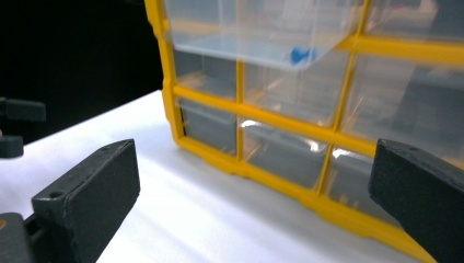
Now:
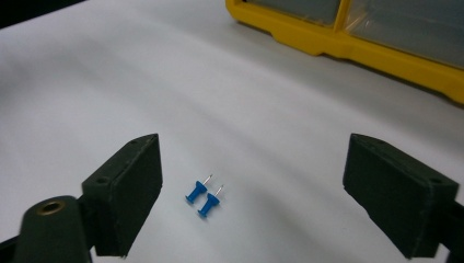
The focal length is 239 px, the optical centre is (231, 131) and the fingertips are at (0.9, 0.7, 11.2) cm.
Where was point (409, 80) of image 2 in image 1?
[282, 192]
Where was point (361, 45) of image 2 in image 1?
[253, 171]
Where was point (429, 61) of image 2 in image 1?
[288, 182]
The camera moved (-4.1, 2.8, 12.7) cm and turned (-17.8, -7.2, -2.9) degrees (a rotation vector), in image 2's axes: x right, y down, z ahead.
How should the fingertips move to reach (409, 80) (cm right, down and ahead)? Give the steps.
Same point in image 1: (282, 192)
Lens distortion: small
With the camera's turn undone = (282, 192) rotated by (17.8, 7.2, 2.9) degrees = (311, 120)
Disparity in x = 311 − 409 = -98 px
Pixels from centre = 311 − 231 = 80 px
Depth = (focal length × move right − pixels from centre × move ahead) ÷ disparity = (239 × (-4.1) − 80 × 12.7) ÷ (-98) = (-979.9 − 1016) ÷ (-98) = -1995.9 ÷ (-98) = 20.4 cm
Right of the camera ≈ 15.4 cm
Down from the camera ≈ -4.4 cm
From the fingertips = (right, down, depth) − fingertips = (15.4, -4.4, 20.4) − (0.9, 0.7, 11.2) = (14.5, -5.1, 9.2) cm
If I closed now, would that point be between the fingertips? no
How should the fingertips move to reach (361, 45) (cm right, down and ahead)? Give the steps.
Same point in image 1: (253, 171)
Lens distortion: small
With the camera's turn undone = (253, 171) rotated by (17.8, 7.2, 2.9) degrees = (284, 98)
Disparity in x = 284 − 361 = -77 px
Pixels from centre = 284 − 231 = 53 px
Depth = (focal length × move right − pixels from centre × move ahead) ÷ disparity = (239 × (-4.1) − 53 × 12.7) ÷ (-77) = (-979.9 − 673.1) ÷ (-77) = -1653 ÷ (-77) = 21.5 cm
Right of the camera ≈ 11.9 cm
Down from the camera ≈ -7.8 cm
From the fingertips = (right, down, depth) − fingertips = (11.9, -7.8, 21.5) − (0.9, 0.7, 11.2) = (11.0, -8.5, 10.3) cm
If I closed now, would that point be between the fingertips? no
